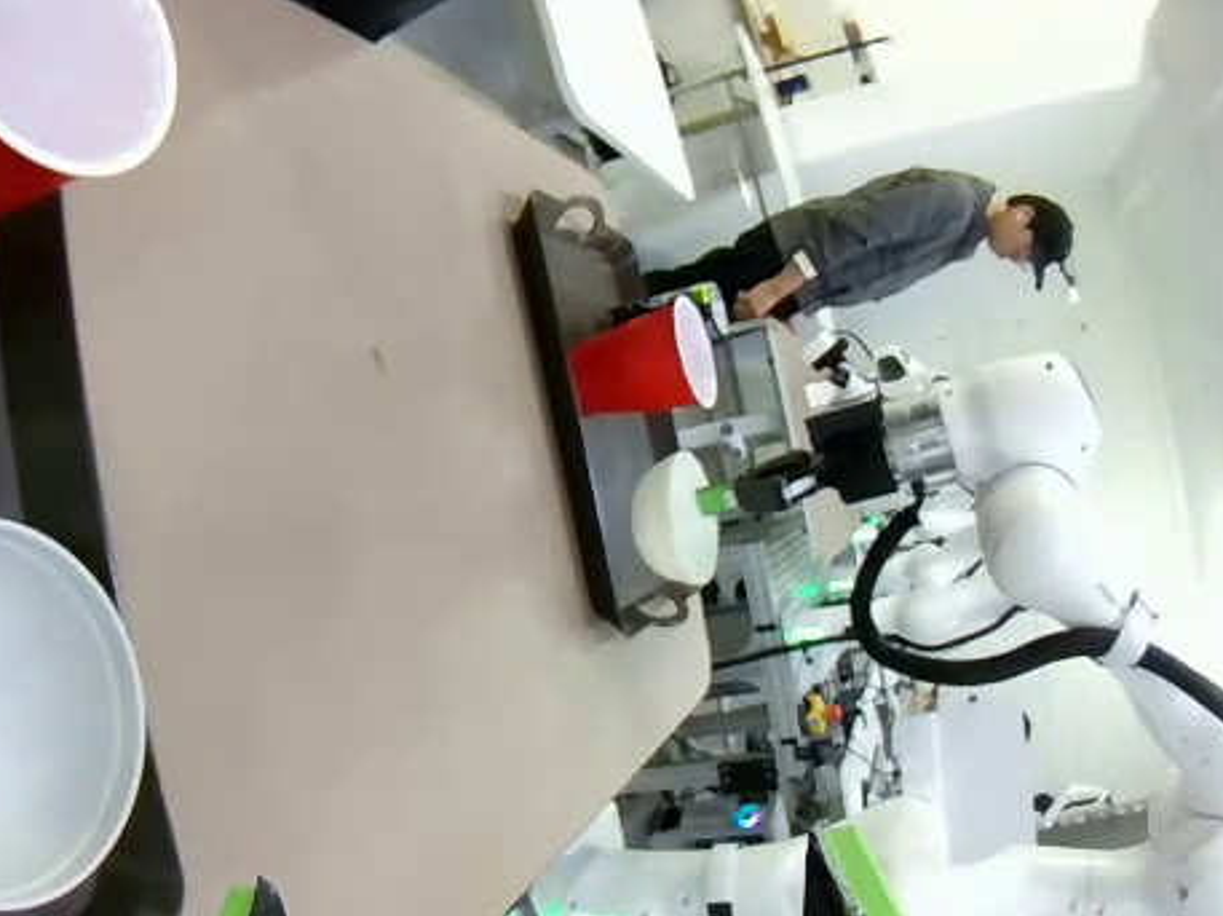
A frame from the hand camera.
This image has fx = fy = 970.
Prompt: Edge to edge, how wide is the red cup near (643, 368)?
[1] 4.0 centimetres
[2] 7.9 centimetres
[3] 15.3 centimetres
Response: 2

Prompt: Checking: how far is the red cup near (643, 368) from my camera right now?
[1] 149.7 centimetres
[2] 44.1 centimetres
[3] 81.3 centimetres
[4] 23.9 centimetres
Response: 3

